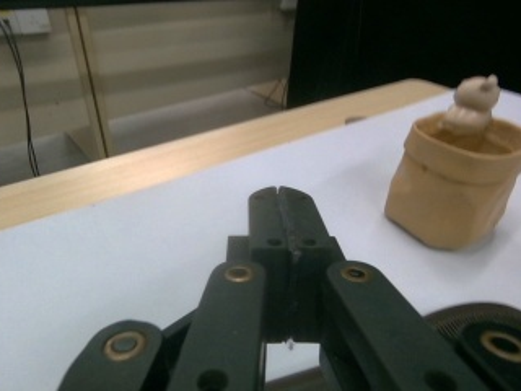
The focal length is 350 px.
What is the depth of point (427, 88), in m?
0.590
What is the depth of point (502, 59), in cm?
90.9
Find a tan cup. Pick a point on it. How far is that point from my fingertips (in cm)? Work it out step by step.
Where the fingertips would meet: pixel (273, 219), depth ≈ 11.4 cm
Tan cup: pixel (456, 171), depth ≈ 21.0 cm
Forward = object depth - fingertip depth = 21.0 - 11.4 = 9.6 cm
Right of the fingertips ≈ 11.8 cm
Down from the fingertips ≈ -2.2 cm
Straight-line distance = √(forward² + right² + down²) = √(9.6² + 11.8² + (-2.2)²) = 15.4 cm
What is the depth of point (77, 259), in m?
0.227
